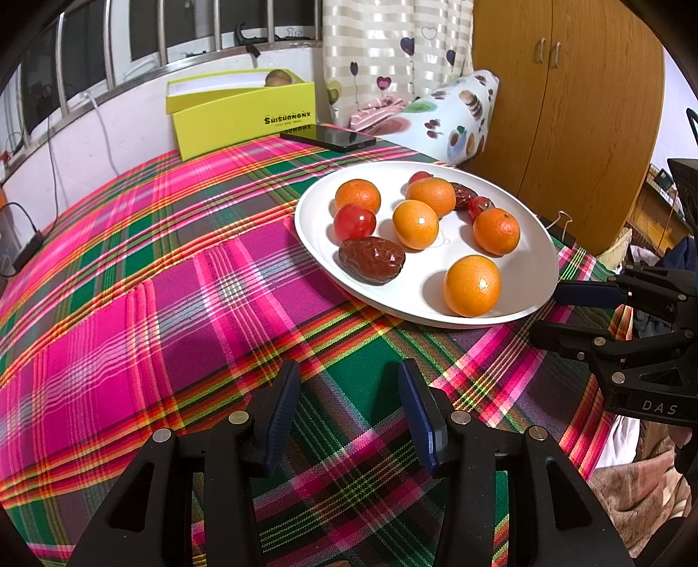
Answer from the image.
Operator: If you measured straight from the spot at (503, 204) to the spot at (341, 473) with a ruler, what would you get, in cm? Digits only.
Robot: 24.1
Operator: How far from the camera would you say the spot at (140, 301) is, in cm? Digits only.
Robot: 15.5
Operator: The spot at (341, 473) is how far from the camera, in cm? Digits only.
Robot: 9.5
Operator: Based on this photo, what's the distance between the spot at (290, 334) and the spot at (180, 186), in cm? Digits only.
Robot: 28.9
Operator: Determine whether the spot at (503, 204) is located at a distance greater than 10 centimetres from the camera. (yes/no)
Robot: yes
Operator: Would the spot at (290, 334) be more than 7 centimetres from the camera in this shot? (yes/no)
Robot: yes
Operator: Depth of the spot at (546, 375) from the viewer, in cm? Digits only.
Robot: 11.9
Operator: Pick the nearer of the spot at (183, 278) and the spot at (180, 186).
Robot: spot at (183, 278)
